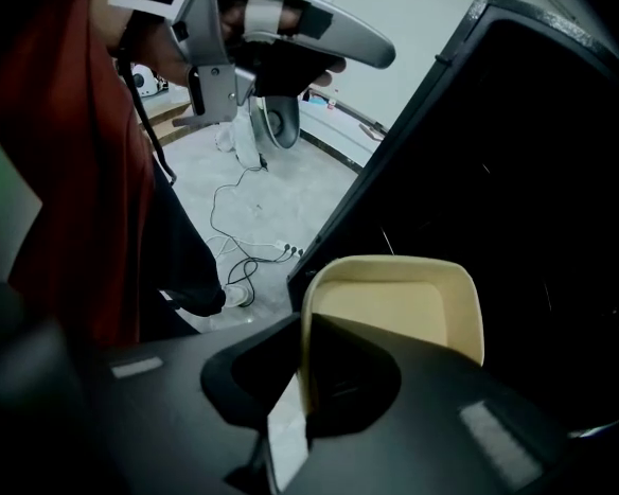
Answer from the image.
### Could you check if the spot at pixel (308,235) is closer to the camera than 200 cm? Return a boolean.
true

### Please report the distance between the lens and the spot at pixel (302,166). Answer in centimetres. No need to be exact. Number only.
127

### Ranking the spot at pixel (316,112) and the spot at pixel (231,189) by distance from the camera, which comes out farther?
spot at pixel (316,112)

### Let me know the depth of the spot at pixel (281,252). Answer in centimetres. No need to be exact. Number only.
92

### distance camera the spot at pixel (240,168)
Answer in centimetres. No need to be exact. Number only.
108

